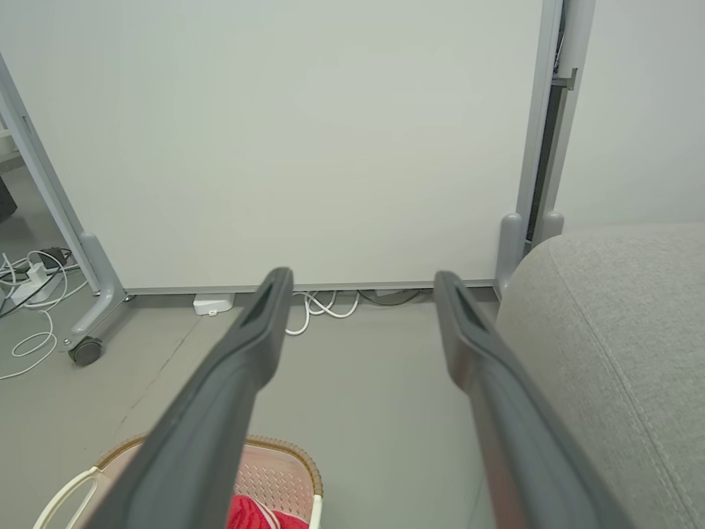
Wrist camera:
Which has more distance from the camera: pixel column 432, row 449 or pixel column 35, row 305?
pixel column 35, row 305
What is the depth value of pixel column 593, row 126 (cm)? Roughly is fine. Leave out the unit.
60
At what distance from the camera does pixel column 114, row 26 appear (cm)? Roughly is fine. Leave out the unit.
60
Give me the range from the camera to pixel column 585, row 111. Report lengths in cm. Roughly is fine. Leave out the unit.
59
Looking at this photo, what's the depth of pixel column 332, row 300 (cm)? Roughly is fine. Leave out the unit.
91
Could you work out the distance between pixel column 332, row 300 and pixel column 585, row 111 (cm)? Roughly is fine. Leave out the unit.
66
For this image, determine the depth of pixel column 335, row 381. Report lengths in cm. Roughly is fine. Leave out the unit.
71
